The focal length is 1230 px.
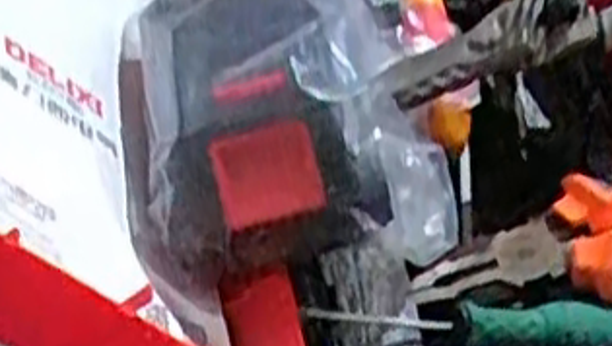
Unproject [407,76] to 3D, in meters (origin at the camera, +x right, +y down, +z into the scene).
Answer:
(0.040, -0.038, 0.491)

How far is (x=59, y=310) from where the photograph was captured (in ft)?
1.075

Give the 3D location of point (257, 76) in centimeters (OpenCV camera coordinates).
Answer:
(-1.6, -3.3, 42.7)

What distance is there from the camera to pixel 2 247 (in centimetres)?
30.5

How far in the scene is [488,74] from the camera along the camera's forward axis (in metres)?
0.493

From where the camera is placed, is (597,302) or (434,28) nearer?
(597,302)

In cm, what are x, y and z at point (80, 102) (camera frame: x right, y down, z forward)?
(-7.6, -2.4, 42.9)

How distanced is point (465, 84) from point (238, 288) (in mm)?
127

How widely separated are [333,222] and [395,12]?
12.1 centimetres

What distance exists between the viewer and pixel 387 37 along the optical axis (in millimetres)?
503

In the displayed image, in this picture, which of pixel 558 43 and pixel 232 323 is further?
pixel 558 43

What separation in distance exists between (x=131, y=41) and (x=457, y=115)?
0.445 feet

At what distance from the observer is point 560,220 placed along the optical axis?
0.472m

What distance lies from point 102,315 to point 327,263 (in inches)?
4.64

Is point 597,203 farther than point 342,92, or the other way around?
point 597,203

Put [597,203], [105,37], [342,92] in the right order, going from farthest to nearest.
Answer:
[105,37], [597,203], [342,92]

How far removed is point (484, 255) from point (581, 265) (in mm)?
38

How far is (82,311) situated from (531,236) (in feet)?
0.673

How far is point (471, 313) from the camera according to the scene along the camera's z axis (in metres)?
0.441

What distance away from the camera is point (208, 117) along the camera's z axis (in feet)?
1.394

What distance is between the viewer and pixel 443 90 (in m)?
0.478

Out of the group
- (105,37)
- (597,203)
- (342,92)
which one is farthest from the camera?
(105,37)

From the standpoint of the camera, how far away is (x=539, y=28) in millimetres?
485
